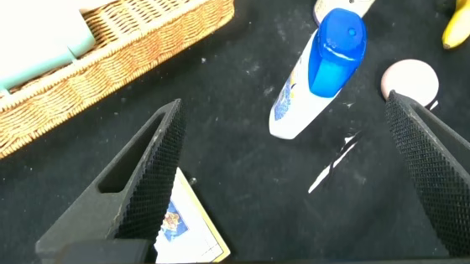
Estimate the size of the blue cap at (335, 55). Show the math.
True size ≈ 6.0 cm
Opposite edges: (322, 96), (350, 12)
Size in pixels = sqrt((350 - 322)^2 + (96 - 12)^2) = 89 px
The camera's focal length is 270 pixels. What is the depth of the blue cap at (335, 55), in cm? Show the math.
Distance from the camera = focal length * true size / size in pixels = 270 * 6.0 / 89 = 18.2 cm
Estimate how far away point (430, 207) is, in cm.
9.2
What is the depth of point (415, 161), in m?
0.100
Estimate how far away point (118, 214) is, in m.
0.067
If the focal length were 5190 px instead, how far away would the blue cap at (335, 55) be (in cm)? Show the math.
Distance from the camera = focal length * true size / size in pixels = 5190 * 6.0 / 89 = 349.9 cm
